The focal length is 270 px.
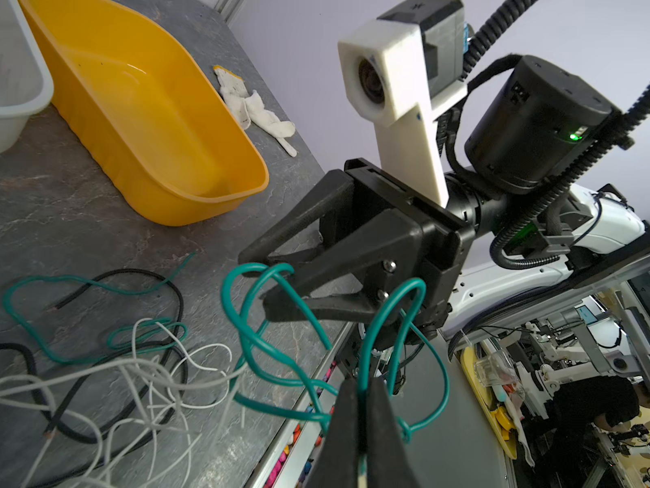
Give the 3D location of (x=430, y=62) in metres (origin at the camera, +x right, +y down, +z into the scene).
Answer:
(0.044, -0.070, 0.107)

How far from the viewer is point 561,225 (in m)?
0.206

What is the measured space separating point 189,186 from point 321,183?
253 millimetres

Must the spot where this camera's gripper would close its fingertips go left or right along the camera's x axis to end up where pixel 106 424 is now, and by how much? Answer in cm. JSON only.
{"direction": "left", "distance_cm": 16.0}

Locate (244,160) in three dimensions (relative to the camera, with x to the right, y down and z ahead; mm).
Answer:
(-109, -108, 395)

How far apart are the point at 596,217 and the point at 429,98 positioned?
11.27 inches

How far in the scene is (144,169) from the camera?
9.96 inches

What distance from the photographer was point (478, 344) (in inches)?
33.18

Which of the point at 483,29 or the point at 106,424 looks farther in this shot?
the point at 106,424

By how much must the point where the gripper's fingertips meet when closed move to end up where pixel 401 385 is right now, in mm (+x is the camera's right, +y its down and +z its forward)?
(127, 183, 379)

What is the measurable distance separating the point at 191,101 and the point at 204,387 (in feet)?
1.121

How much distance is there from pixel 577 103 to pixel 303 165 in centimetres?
53.3

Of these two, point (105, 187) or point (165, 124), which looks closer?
point (105, 187)

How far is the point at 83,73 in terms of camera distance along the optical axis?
0.334 m

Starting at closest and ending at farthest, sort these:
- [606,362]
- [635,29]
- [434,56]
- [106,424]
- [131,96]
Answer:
[434,56]
[106,424]
[131,96]
[635,29]
[606,362]

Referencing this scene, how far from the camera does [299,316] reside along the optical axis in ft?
0.449

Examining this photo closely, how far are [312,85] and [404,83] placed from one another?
2.208ft

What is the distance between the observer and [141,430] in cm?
22.1

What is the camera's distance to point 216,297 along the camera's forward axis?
12.42 inches

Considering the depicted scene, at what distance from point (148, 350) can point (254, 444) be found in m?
0.125

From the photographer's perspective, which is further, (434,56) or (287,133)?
(287,133)

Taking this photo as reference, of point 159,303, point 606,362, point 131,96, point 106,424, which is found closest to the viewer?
point 106,424

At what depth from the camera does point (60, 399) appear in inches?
7.98

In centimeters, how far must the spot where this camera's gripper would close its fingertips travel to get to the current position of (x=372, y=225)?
7.3

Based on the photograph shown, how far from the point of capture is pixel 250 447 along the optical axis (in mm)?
264

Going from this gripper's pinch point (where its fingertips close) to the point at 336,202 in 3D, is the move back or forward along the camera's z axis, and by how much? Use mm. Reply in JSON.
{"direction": "forward", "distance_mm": 68}

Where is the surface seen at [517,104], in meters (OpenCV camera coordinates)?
(0.113, -0.076, 0.147)
